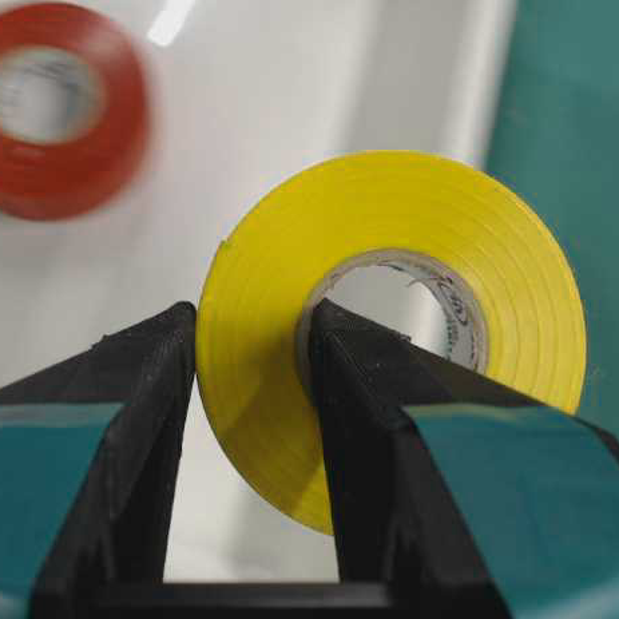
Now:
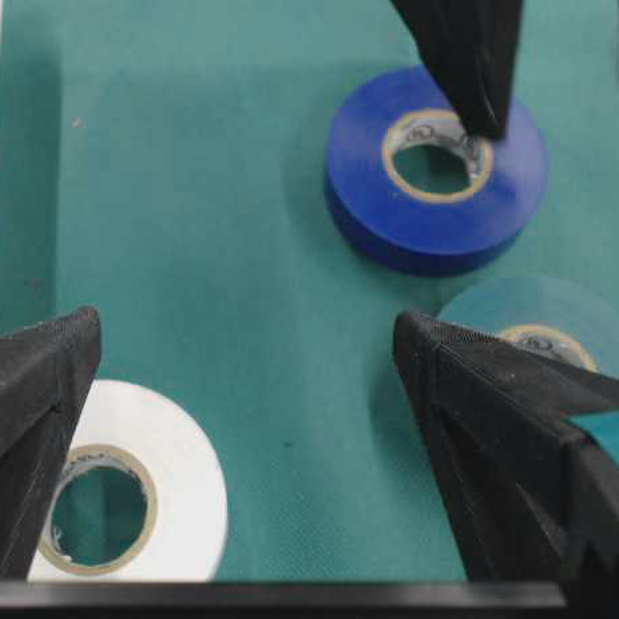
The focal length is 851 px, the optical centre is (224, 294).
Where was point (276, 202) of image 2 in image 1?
out of view
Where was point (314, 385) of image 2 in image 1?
out of view
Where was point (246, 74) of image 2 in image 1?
out of view
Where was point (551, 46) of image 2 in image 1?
out of view
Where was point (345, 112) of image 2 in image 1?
out of view
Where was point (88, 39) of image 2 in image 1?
[552, 41]
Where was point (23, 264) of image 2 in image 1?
hidden
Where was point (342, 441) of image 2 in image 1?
out of view
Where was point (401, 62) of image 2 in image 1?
out of view
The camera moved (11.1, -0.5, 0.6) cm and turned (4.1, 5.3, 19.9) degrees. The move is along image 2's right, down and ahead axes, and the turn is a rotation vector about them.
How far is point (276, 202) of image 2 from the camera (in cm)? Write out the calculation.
Match in image 1: out of view, so can't triangulate
Depth ≈ 30.0 cm
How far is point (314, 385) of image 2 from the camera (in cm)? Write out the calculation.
Match in image 1: out of view, so can't triangulate
Depth ≈ 27.3 cm
